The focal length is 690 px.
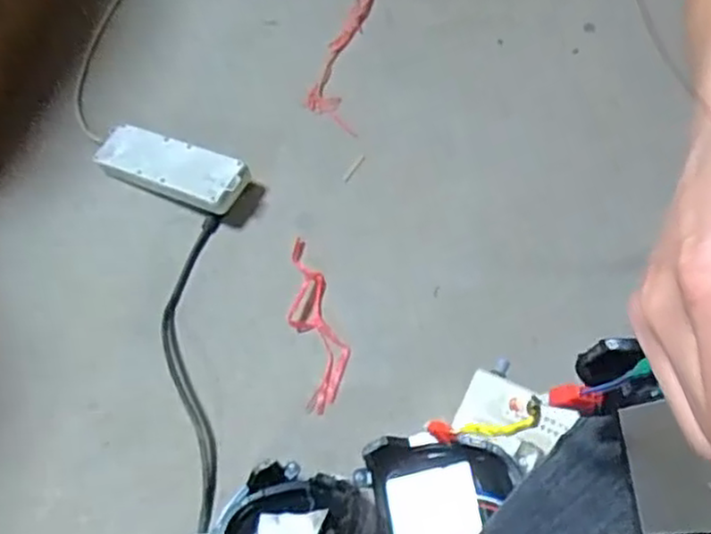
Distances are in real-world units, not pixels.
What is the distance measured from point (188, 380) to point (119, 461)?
12.2 centimetres

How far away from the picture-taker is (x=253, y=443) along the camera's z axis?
82.3cm

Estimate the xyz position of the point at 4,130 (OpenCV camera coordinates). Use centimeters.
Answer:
(-53.6, -21.1, 110.1)

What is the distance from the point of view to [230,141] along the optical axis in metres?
0.981

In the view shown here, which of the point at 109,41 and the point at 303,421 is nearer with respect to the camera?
the point at 303,421

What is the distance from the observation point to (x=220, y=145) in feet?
3.231

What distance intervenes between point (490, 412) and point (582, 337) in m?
0.234

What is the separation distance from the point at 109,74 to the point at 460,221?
24.94 inches

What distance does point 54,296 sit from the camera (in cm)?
95.7

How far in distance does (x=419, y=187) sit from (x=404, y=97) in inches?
6.90

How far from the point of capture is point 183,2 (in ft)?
3.802

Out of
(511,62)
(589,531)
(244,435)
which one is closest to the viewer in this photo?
(589,531)

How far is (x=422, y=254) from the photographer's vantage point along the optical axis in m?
0.910

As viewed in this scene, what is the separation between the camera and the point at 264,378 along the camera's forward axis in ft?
2.795

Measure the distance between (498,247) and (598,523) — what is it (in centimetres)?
57.0

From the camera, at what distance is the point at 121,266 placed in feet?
3.198

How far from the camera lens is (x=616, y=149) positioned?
0.935 metres

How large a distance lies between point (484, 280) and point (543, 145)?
23.8 cm

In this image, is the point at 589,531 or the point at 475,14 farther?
the point at 475,14

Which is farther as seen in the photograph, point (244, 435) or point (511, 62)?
point (511, 62)

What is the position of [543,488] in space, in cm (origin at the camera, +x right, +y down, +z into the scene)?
(11.1, 13.1, 40.2)

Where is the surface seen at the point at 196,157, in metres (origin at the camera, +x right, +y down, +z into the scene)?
(-0.219, -0.152, 0.968)

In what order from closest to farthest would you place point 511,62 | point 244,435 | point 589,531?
point 589,531 → point 244,435 → point 511,62
